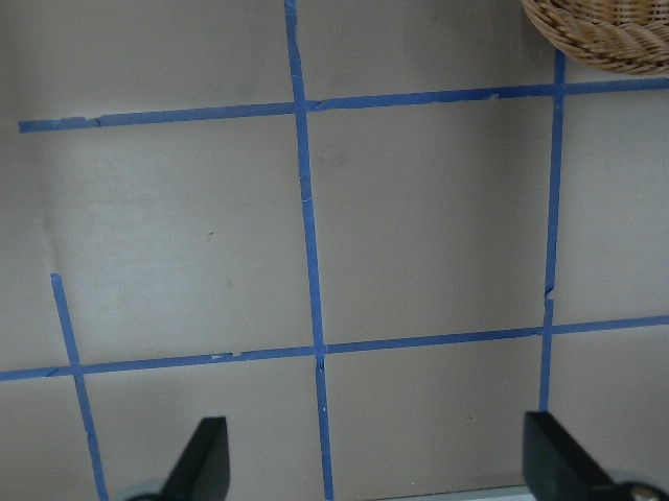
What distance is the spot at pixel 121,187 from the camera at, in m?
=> The spot at pixel 121,187 lies at roughly 0.444 m from the camera.
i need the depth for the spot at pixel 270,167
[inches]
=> From where the picture was taken, the spot at pixel 270,167 is about 17.6 in away.
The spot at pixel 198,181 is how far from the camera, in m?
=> From where the picture was taken, the spot at pixel 198,181 is about 0.446 m away.
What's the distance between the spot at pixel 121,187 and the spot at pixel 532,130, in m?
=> The 3D distance between the spot at pixel 121,187 and the spot at pixel 532,130 comes to 0.381 m.
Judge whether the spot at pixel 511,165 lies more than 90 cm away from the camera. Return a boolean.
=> false
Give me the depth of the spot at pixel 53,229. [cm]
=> In this image, the depth of the spot at pixel 53,229 is roughly 45.1 cm.
